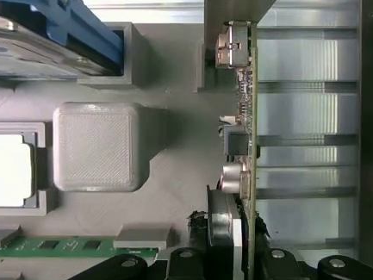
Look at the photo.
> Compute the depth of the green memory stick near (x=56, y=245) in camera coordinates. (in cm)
From the lens, the green memory stick near (x=56, y=245) is about 24.5 cm away.
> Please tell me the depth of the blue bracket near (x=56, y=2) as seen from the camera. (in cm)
Seen from the camera, the blue bracket near (x=56, y=2) lies at a depth of 11.5 cm.
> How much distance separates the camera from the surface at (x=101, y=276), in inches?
From the viewpoint of this photo, the surface at (x=101, y=276) is 3.8 in away.
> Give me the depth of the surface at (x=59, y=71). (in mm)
The depth of the surface at (x=59, y=71) is 200 mm.
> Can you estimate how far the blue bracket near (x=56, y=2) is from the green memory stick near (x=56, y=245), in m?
The Euclidean distance from the green memory stick near (x=56, y=245) to the blue bracket near (x=56, y=2) measures 0.183 m.
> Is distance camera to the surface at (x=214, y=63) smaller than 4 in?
Nope
